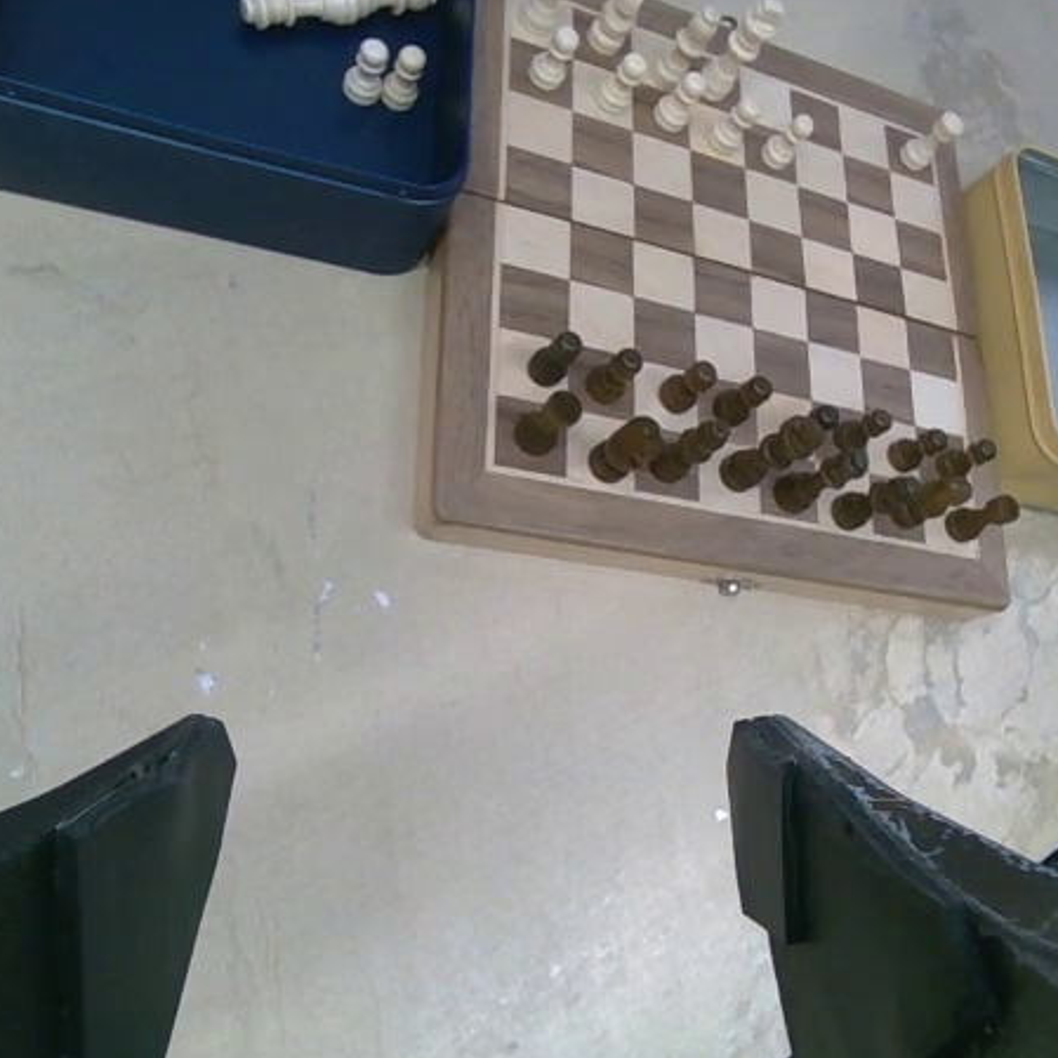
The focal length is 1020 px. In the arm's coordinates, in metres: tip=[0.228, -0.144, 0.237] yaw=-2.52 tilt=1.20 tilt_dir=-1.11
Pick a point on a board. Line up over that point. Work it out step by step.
Board: at (672, 250)
Where the gripper would land: (266, 844)
Gap right in the picture ≈ 0.150 m
Gap up in the picture ≈ 0.259 m
Picture right, in the arm's axes = (cos(yaw), sin(yaw)) = (cos(-2.52), sin(-2.52)) = (-0.813, -0.582)
Picture up, in the arm's axes = (-sin(yaw), cos(yaw)) = (0.582, -0.813)
Move = gap right * picture right + gap up * picture up = 0.150 * (-0.813, -0.582) + 0.259 * (0.582, -0.813) = (0.029, -0.298) m
New position = tip + move = (0.228, -0.144) + (0.029, -0.298) = (0.257, -0.442) m
Length of the move = sqrt(0.029^2 + (-0.298)^2) = 0.299 m
Lined up before the move (within 0.02 m)? 0.299 >= 0.02, so no
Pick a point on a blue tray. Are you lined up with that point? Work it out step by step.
Blue tray: at (276, 168)
Where the gripper would land: (266, 844)
Gap right in the picture ≈ -0.026 m
Gap up in the picture ≈ 0.225 m
Picture right, in the arm's axes = (cos(yaw), sin(yaw)) = (cos(-2.52), sin(-2.52)) = (-0.813, -0.582)
Picture up, in the arm's axes = (-sin(yaw), cos(yaw)) = (0.582, -0.813)
Move = gap right * picture right + gap up * picture up = -0.026 * (-0.813, -0.582) + 0.225 * (0.582, -0.813) = (0.152, -0.168) m
New position = tip + move = (0.228, -0.144) + (0.152, -0.168) = (0.380, -0.312) m
Length of the move = sqrt(0.152^2 + (-0.168)^2) = 0.227 m
Lined up (within 0.02 m)? 0.227 >= 0.02, so no
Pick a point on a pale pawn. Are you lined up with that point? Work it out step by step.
Pale pawn: at (554, 62)
Where the gripper would land: (266, 844)
Gap right in the picture ≈ 0.088 m
Gap up in the picture ≈ 0.336 m
Picture right, in the arm's axes = (cos(yaw), sin(yaw)) = (cos(-2.52), sin(-2.52)) = (-0.813, -0.582)
Picture up, in the arm's axes = (-sin(yaw), cos(yaw)) = (0.582, -0.813)
Move = gap right * picture right + gap up * picture up = 0.088 * (-0.813, -0.582) + 0.336 * (0.582, -0.813) = (0.124, -0.324) m
New position = tip + move = (0.228, -0.144) + (0.124, -0.324) = (0.352, -0.468) m
Length of the move = sqrt(0.124^2 + (-0.324)^2) = 0.347 m
Lined up (within 0.02 m)? 0.347 >= 0.02, so no
